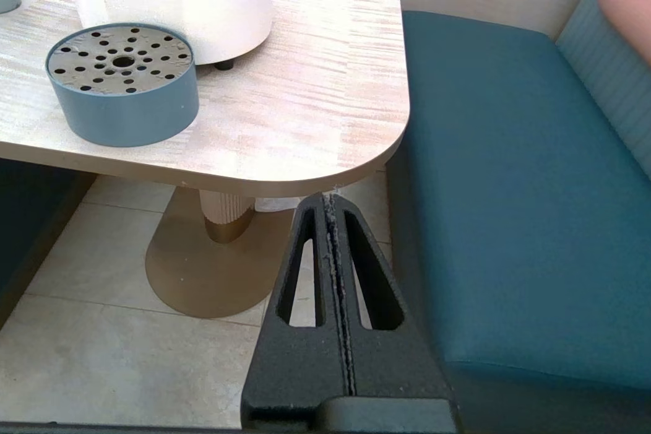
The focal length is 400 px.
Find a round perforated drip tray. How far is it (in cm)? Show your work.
Location: (121, 59)
Endpoints: (48, 59), (192, 59)
Span in pixels = 192 - 48 = 144 px
Actual span ~ 11.9 cm
Distance from the camera = focal length * actual span / span in pixels = 400 * 11.9 / 144 = 33.1 cm
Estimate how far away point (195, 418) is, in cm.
87.5
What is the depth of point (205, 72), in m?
0.421
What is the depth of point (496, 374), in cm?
59.9
